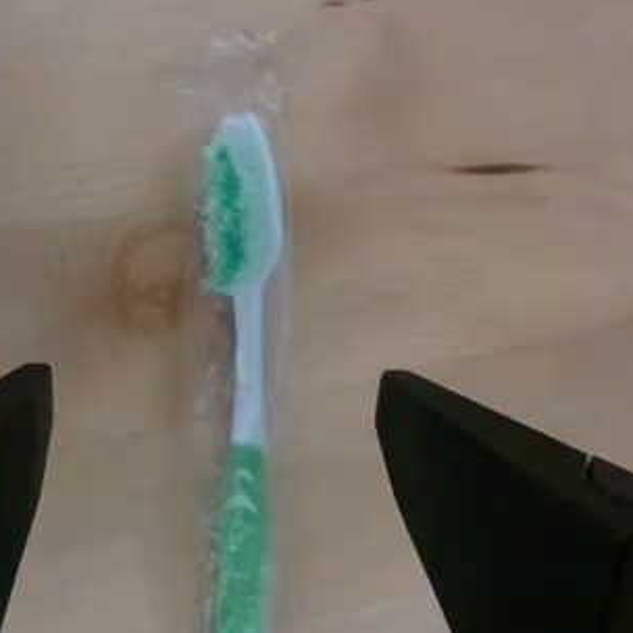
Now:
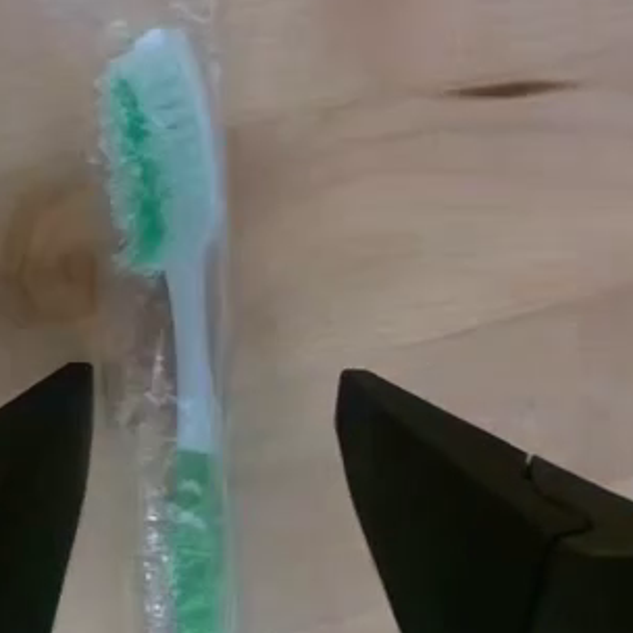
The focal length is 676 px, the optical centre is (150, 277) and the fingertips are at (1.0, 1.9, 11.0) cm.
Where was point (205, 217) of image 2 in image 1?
[269, 255]
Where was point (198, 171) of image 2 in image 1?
[268, 219]
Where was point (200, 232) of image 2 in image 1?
[265, 266]
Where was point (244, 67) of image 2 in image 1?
[298, 143]
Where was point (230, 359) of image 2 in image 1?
[287, 367]
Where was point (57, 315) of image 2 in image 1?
[147, 327]
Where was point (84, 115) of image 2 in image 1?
[183, 174]
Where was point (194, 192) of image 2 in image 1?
[264, 235]
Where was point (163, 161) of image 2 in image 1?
[247, 209]
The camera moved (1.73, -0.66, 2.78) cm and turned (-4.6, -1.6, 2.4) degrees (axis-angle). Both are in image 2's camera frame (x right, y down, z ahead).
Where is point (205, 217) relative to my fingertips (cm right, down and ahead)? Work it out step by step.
Match in image 1: (269, 255)
Lens distortion: small
Corrected for the turn = (269, 255) rotated by (4.6, 1.6, -2.4) degrees = (287, 195)
Shift in x = 287 - 205 = 82 px
Pixels from centre = 287 - 150 = 137 px
Depth = (focal length * move right - pixels from centre * move ahead) / shift = (676 * 1.73 - 137 * 2.78) / 82 = (1169.48 - 380.86) / 82 = 788.62 / 82 = 9.6 cm
Right of the camera = (x - centre x) * depth / focal length = (205 - 150) * 9.6 / 676 = 0.8 cm
Down from the camera = (y - centre y) * depth / focal length = (217 - 277) * 9.6 / 676 = -0.9 cm
From the fingertips = (right, down, depth) - fingertips = (0.8, -0.9, 9.6) - (1.0, 1.9, 11.0) = (-0.2, -2.8, -1.4) cm
Between the fingers? no
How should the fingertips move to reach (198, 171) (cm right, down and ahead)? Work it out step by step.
Match in image 1: (268, 219)
Lens distortion: small
Corrected for the turn = (268, 219) rotated by (4.6, 1.6, -2.4) degrees = (285, 158)
Shift in x = 285 - 198 = 87 px
Pixels from centre = 285 - 150 = 135 px
Depth = (focal length * move right - pixels from centre * move ahead) / shift = (676 * 1.73 - 135 * 2.78) / 87 = (1169.48 - 375.3) / 87 = 794.18 / 87 = 9.1 cm
Right of the camera = (x - centre x) * depth / focal length = (198 - 150) * 9.1 / 676 = 0.6 cm
Down from the camera = (y - centre y) * depth / focal length = (171 - 277) * 9.1 / 676 = -1.4 cm
From the fingertips = (right, down, depth) - fingertips = (0.6, -1.4, 9.1) - (1.0, 1.9, 11.0) = (-0.4, -3.3, -1.9) cm
Between the fingers? no
